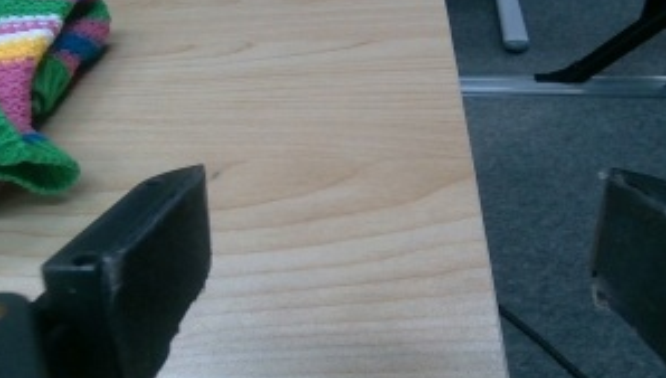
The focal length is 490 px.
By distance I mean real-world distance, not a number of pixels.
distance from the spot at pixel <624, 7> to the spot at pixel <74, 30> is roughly 1.69 m
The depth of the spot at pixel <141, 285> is 0.07 m.
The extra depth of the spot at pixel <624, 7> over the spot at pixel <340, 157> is 1.27 m.
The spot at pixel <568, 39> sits 1.36 m from the camera.
